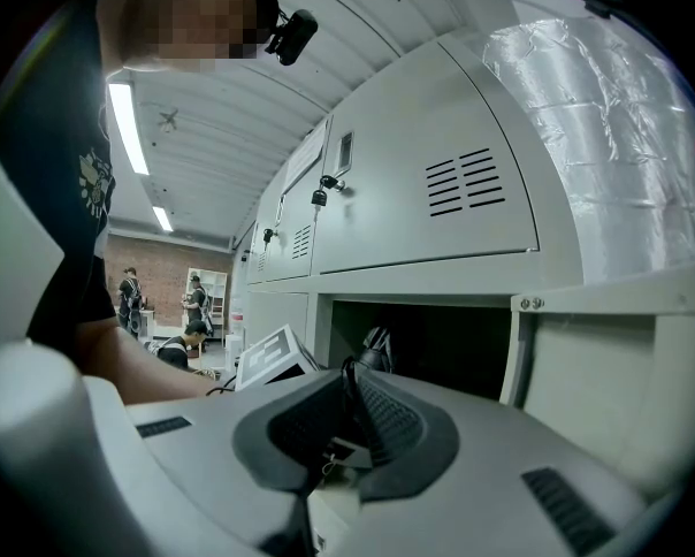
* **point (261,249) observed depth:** 58.4cm
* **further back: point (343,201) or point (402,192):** point (343,201)
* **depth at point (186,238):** 313.2cm
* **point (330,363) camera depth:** 27.4cm
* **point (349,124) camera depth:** 28.2cm
